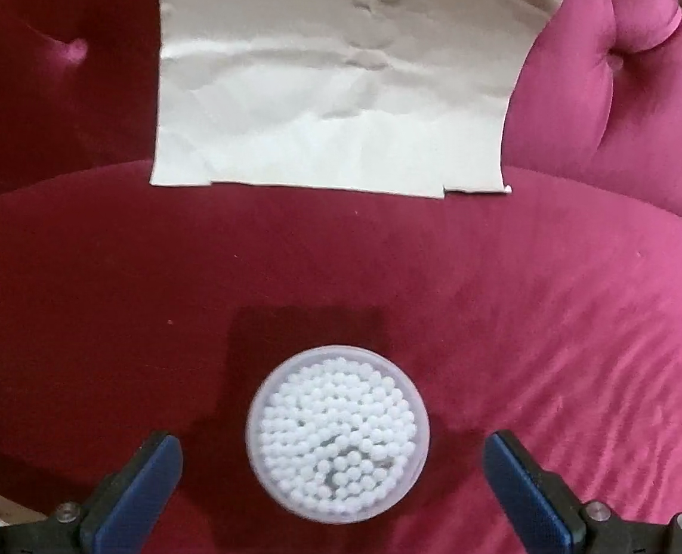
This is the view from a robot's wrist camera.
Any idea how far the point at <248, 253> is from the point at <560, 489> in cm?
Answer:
The distance is about 22.5 cm.
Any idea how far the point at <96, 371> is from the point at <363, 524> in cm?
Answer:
The distance is about 18.7 cm.
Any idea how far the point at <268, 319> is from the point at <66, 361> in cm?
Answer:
The distance is about 14.7 cm.
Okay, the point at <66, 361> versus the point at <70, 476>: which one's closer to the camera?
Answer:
That's the point at <70, 476>.
